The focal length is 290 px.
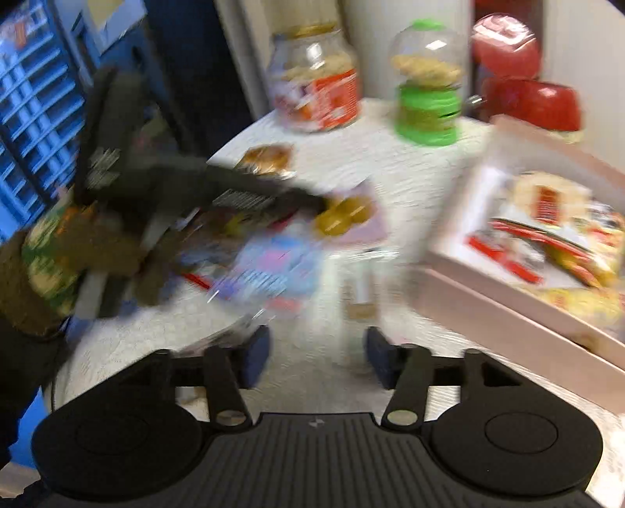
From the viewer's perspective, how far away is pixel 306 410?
0.17m

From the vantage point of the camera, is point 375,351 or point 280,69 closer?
point 375,351

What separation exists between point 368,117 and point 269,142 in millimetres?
145

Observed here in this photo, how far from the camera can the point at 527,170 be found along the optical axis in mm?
219

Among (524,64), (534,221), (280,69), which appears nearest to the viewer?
(534,221)

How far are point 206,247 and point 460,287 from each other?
0.648 ft

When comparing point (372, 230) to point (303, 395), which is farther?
point (372, 230)

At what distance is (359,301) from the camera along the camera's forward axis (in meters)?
0.21

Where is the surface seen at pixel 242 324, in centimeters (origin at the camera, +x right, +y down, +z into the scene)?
(-5.4, 4.7, 21.3)

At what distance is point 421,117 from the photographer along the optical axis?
0.29 metres

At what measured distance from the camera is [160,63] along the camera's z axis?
25.06 inches

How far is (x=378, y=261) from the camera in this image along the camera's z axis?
8.94 inches

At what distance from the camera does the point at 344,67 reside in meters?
0.31

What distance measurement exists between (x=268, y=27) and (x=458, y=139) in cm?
44.9

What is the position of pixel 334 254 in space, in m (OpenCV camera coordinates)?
(0.016, -0.007, 0.238)

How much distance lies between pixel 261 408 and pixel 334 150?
11.26 inches

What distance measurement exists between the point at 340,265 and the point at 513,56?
73.3cm

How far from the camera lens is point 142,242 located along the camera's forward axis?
167 mm

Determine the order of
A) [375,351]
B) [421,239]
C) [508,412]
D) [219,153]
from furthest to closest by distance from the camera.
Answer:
[219,153] > [421,239] > [375,351] > [508,412]

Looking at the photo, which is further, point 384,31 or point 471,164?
point 384,31

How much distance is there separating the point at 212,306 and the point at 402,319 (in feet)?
0.49

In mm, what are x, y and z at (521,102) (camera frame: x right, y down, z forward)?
(416, -323, 411)

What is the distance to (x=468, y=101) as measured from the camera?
20.39 inches
